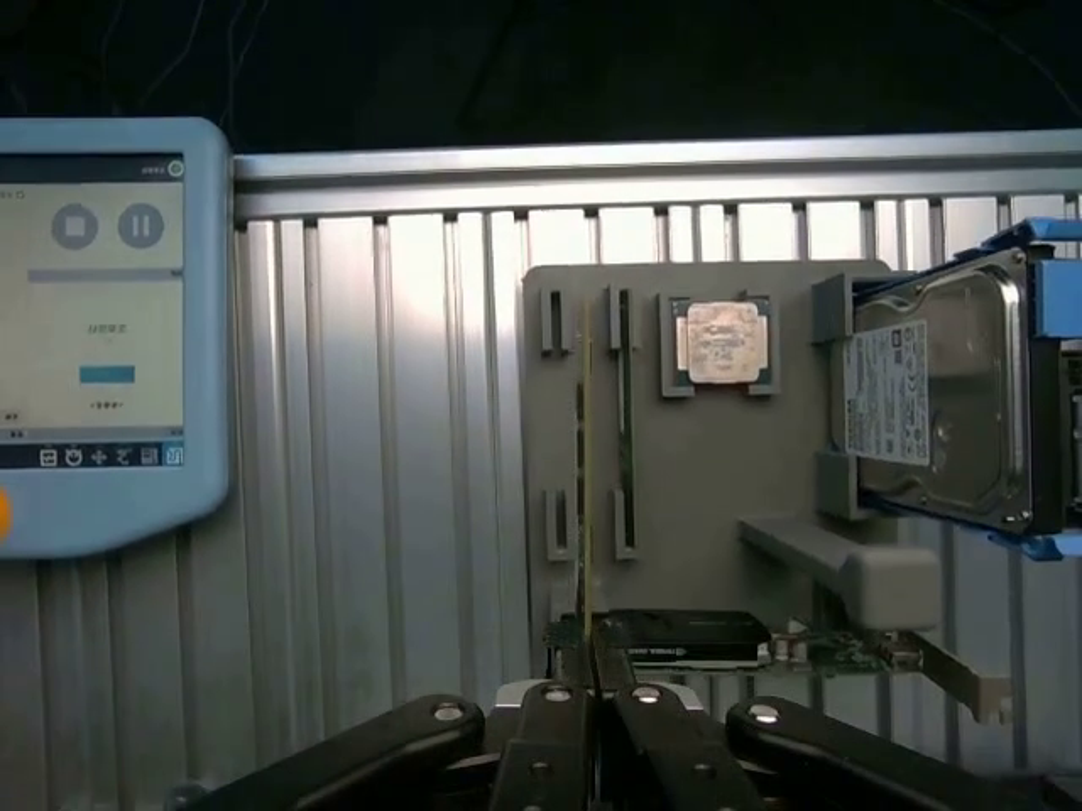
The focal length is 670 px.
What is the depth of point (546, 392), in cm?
37.2
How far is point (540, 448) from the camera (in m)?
0.37
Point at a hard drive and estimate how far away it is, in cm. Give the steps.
Location: (952, 397)
Edge pixels: (947, 265), (953, 519)
Size in pixels = √((953 − 947)² + (519 − 265)²) = 254 px
Physical size ≈ 10.3 cm
Depth = focal length × physical size ÷ size in pixels = 670 × 10.3 ÷ 254 = 27.2 cm
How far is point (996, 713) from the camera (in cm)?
25.6
